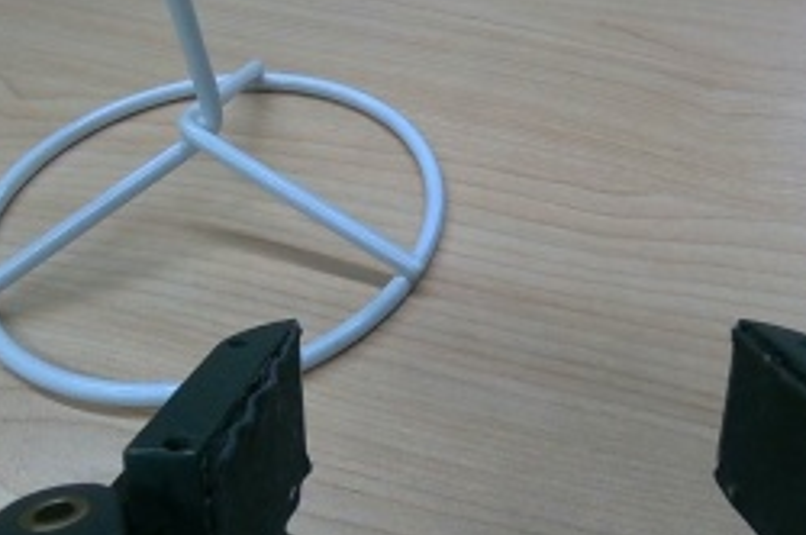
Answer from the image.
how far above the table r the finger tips 46mm
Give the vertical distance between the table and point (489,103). 0mm
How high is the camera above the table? 138mm
